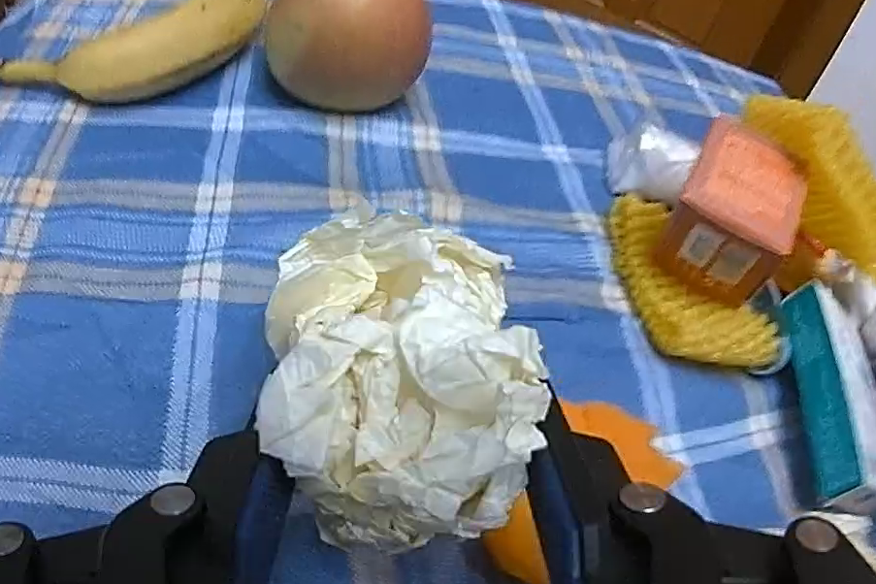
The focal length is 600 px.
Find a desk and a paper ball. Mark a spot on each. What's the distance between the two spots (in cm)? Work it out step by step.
Desk: at (84, 272), depth: about 16.8 cm
Paper ball: at (400, 378), depth: about 9.4 cm
Difference across the image: about 10.3 cm
Depth difference = 16.8 - 9.4 = 7.4 cm
Distance = sqrt(difference across the image^2 + depth difference^2) = sqrt(10.3^2 + 7.4^2) = 12.7 cm
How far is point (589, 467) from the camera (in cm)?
8.5
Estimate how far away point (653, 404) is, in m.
0.19
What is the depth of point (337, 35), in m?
0.22
